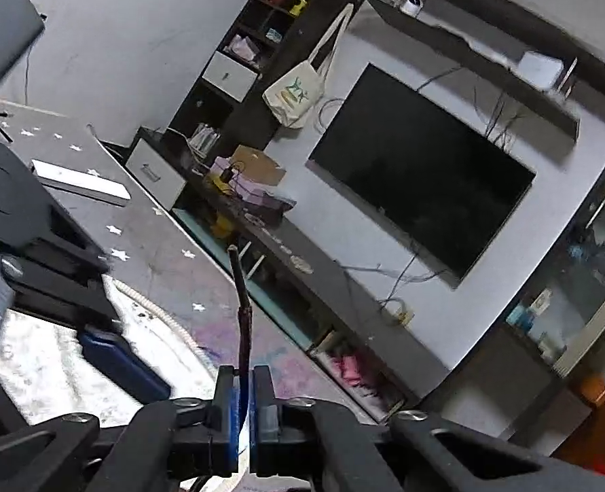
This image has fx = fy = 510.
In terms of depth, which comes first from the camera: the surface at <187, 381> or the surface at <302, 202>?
the surface at <187, 381>
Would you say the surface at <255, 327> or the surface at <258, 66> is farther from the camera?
the surface at <258, 66>
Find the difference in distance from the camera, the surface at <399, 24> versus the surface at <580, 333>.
0.71 meters
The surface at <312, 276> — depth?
2.20 meters
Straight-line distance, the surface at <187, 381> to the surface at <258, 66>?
2.38 meters
